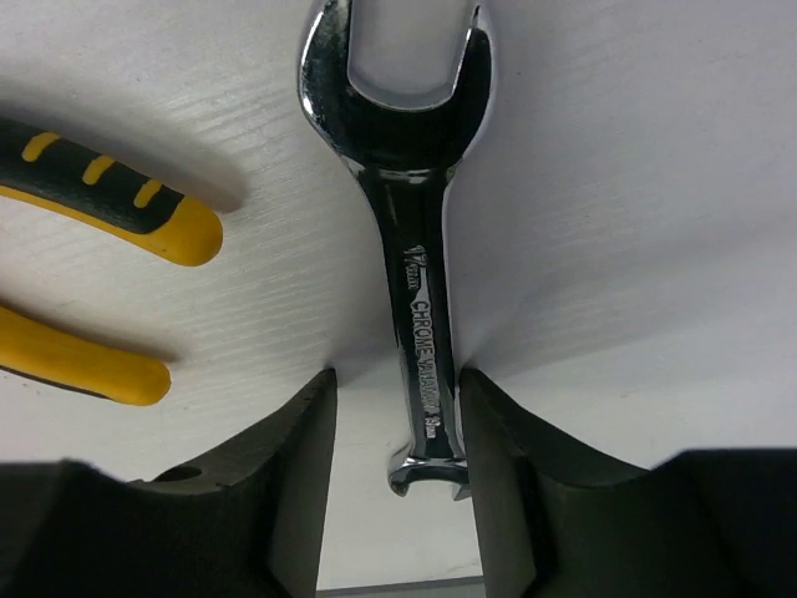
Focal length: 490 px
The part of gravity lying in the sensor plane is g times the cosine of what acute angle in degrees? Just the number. 45
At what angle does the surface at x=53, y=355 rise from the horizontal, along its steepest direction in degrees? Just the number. 54
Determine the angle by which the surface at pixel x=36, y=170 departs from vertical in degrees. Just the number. 58
